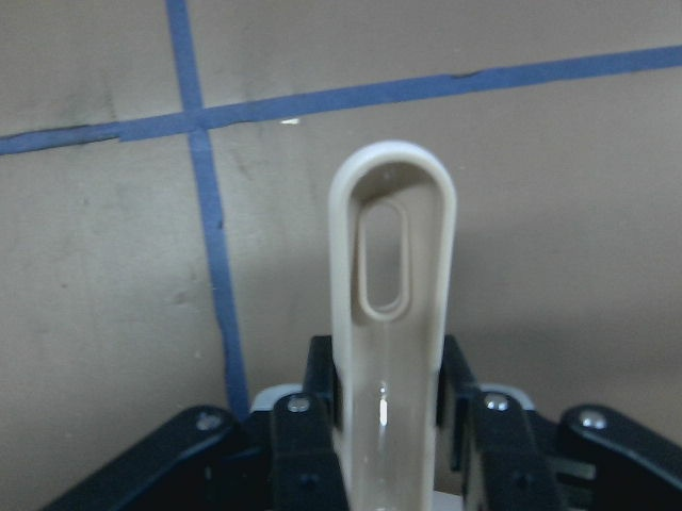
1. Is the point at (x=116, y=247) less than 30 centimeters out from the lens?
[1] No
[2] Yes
[2]
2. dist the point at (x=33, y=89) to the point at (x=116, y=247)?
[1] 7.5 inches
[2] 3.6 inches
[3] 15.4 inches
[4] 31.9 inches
[2]
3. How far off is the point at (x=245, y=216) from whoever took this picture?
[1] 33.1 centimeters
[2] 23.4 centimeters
[2]
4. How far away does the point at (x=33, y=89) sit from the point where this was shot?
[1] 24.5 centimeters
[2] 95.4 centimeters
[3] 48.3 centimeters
[1]
